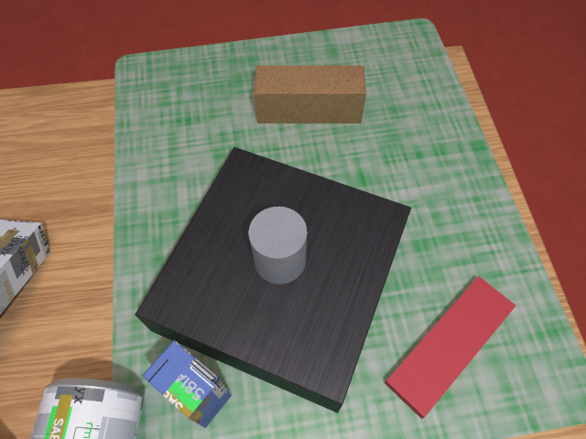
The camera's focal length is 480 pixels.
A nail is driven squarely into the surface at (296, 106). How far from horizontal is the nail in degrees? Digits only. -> 0
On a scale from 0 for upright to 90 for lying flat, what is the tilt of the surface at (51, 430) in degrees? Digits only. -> 74
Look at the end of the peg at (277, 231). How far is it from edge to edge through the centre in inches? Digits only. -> 1.3
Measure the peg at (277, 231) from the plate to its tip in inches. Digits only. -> 1.5
